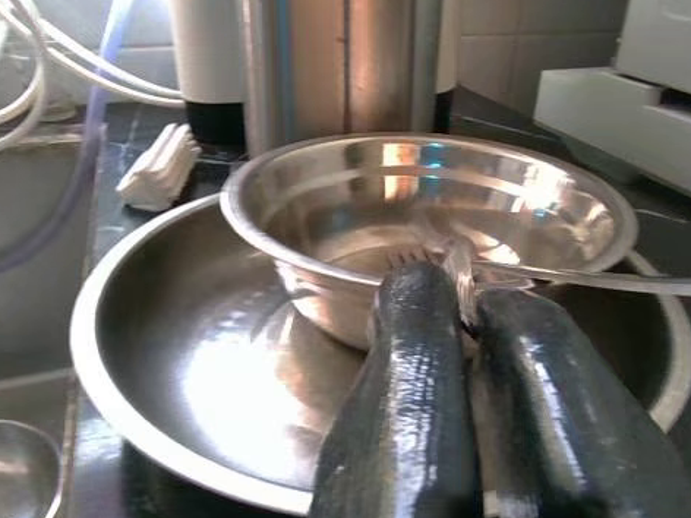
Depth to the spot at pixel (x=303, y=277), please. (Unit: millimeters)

182

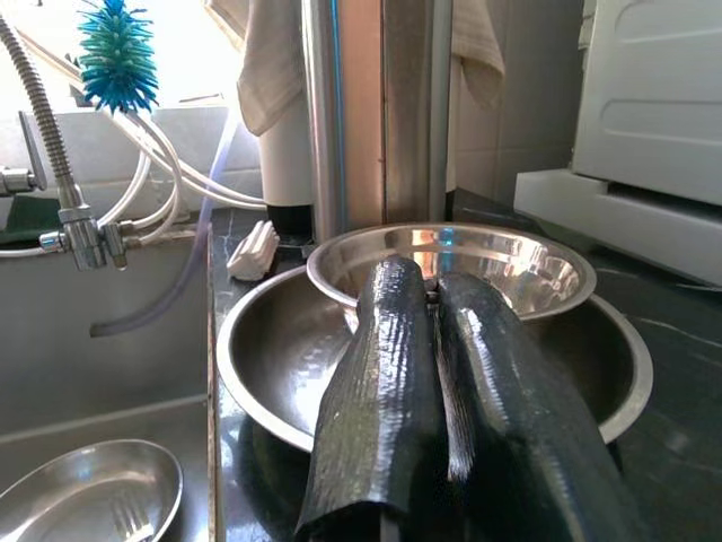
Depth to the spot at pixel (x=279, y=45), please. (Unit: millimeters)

390

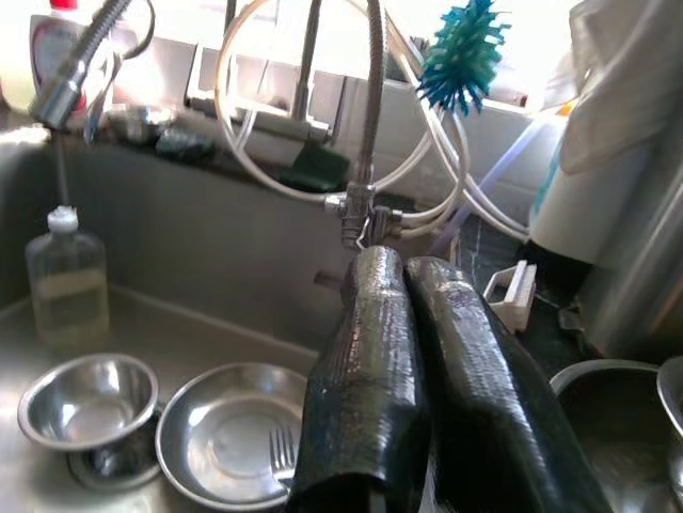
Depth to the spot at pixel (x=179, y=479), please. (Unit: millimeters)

391

